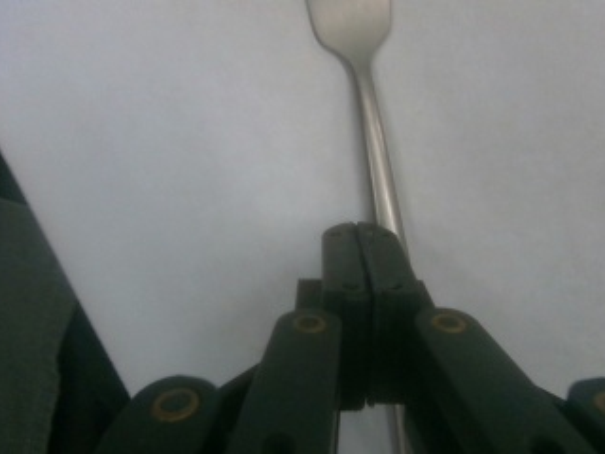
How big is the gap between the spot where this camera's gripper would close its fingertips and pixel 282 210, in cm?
2.3

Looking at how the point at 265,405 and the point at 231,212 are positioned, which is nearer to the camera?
the point at 265,405

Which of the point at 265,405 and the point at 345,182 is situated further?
the point at 345,182

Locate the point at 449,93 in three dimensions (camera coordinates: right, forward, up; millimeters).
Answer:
(42, 116, 38)

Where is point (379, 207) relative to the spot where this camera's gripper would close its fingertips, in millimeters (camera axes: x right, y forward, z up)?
(8, 3, 12)

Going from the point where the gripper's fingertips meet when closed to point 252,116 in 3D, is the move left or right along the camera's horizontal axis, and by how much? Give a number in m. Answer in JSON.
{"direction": "left", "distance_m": 0.028}

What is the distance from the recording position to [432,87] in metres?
0.117

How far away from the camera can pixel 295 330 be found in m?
0.069

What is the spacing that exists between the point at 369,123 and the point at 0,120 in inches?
4.35

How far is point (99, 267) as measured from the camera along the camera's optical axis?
12.2 centimetres

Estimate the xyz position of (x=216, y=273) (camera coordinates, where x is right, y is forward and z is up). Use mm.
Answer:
(-24, 119, -13)

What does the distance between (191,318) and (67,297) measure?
0.040m

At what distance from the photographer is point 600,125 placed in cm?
11.2

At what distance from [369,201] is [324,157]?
1.8 centimetres

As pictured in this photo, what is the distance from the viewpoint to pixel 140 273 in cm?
12.1

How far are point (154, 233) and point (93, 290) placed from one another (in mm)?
24

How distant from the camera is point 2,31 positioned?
0.128 m

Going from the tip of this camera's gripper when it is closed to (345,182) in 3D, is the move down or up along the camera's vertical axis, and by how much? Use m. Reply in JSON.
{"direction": "up", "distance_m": 0.019}

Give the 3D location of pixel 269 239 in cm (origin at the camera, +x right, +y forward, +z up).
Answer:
(-0.9, 11.8, -0.4)

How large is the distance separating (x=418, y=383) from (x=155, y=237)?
0.279ft

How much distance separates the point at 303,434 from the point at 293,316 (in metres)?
0.026

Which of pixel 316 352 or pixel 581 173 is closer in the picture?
pixel 316 352

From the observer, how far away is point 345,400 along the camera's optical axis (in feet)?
0.258

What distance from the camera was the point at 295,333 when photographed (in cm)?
6.8

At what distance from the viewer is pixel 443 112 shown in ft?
0.381
